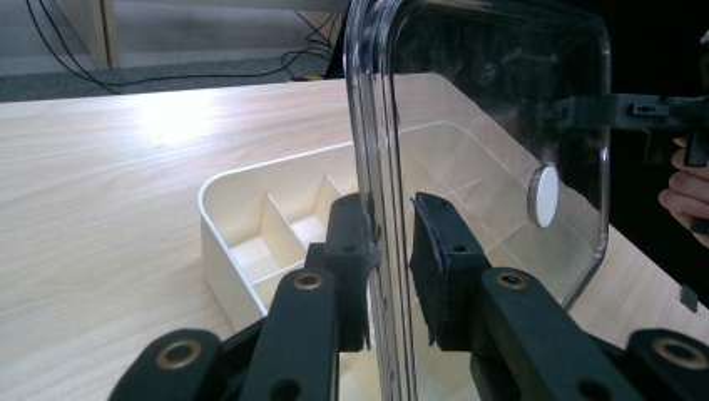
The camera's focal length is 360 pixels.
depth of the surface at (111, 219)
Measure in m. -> 0.268
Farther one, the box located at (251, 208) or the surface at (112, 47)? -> surface at (112, 47)
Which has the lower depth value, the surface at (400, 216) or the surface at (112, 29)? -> surface at (400, 216)
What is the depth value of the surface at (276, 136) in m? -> 0.396
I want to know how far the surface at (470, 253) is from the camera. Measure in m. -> 0.075
